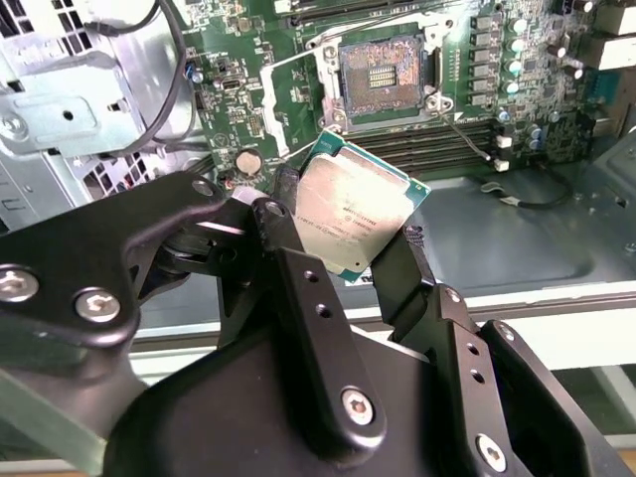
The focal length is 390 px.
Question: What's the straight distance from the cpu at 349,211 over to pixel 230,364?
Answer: 8.9 centimeters.

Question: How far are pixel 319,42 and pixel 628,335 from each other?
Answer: 26.3 centimeters.

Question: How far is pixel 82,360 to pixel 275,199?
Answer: 7.9 centimeters.

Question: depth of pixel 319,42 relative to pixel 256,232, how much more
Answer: 16.7 centimeters.

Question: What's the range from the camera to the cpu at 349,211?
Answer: 14.6 centimeters.

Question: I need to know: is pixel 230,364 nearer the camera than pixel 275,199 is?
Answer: Yep.

